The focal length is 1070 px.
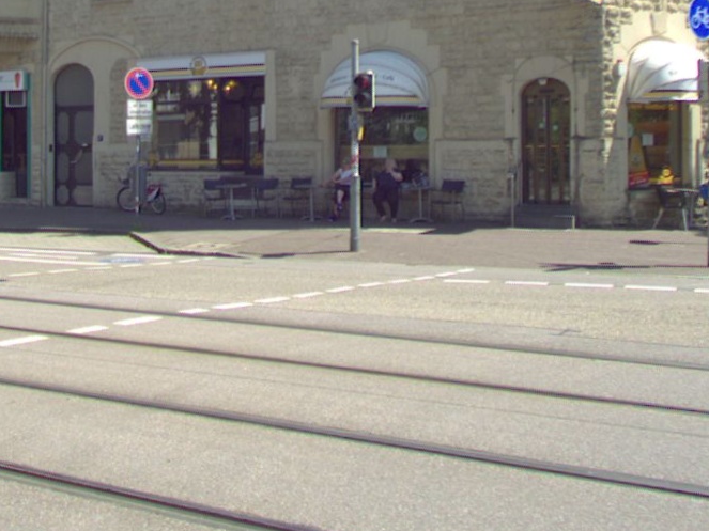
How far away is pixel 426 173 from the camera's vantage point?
25.0 m

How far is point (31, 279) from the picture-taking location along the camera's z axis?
46.1 ft

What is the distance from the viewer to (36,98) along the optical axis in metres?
26.3

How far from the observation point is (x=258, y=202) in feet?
77.3

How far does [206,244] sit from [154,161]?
6311 mm

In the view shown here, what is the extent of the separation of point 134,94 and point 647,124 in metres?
11.5

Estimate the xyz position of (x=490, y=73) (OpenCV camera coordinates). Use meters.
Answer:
(2.62, -3.69, 21.40)

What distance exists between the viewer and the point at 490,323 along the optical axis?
396 inches

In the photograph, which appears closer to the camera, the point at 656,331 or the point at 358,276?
the point at 656,331

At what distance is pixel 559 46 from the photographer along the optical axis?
68.1ft

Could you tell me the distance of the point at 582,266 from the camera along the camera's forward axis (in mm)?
16493

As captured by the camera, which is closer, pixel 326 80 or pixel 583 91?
pixel 583 91

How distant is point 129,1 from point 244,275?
40.4 ft

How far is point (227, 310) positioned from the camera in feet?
35.6

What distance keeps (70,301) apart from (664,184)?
1397cm

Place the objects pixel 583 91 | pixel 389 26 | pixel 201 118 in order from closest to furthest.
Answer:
pixel 583 91, pixel 389 26, pixel 201 118

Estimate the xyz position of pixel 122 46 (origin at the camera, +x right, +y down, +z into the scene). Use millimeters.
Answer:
(-5629, -5147, 25119)

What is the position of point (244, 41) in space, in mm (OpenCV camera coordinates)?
(-2476, -4910, 23676)

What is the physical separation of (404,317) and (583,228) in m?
11.3

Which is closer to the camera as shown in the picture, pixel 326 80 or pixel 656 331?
pixel 656 331

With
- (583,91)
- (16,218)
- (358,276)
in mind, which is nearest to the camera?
(358,276)

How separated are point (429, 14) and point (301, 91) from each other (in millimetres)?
3283

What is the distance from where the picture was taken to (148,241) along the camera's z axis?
20023mm
